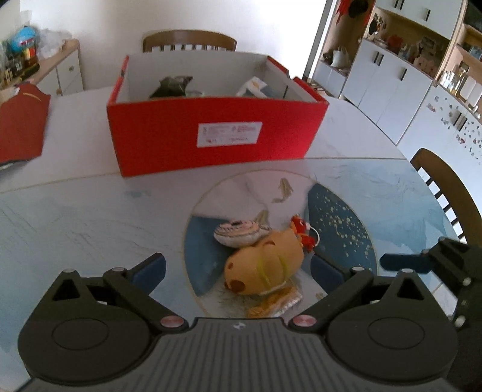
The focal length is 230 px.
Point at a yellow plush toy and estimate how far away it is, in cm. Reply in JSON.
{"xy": [265, 265], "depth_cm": 18.3}
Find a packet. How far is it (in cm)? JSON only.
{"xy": [273, 303], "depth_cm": 18.8}
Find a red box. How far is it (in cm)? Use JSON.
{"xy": [217, 133], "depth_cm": 26.2}
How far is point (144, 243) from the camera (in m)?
0.221
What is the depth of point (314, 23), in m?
0.940
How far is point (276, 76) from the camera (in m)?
0.373
